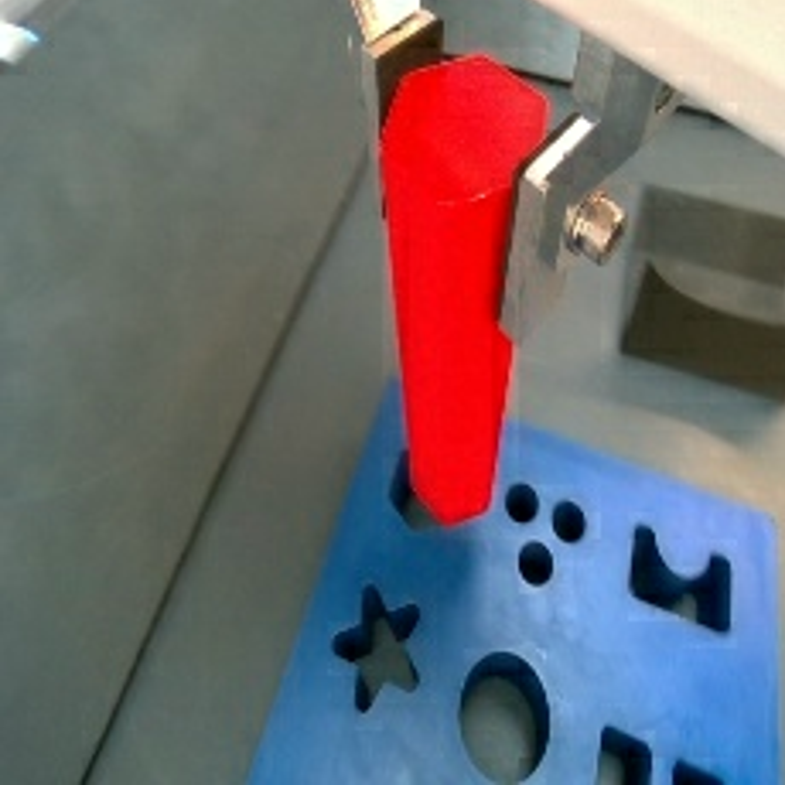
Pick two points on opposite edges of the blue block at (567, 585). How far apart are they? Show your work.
True size: about 24.0 cm
Edges: (319, 585), (776, 585)
Size in pixels = 776 - 319 = 457 px
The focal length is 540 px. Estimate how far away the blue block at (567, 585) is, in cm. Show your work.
Depth = focal length * true size / size in pixels = 540 * 24.0 / 457 = 28.4 cm
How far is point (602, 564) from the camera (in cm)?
28.4
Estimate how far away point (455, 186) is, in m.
0.117
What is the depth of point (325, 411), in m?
0.391
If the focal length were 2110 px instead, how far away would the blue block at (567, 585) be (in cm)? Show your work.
Depth = focal length * true size / size in pixels = 2110 * 24.0 / 457 = 110.8 cm
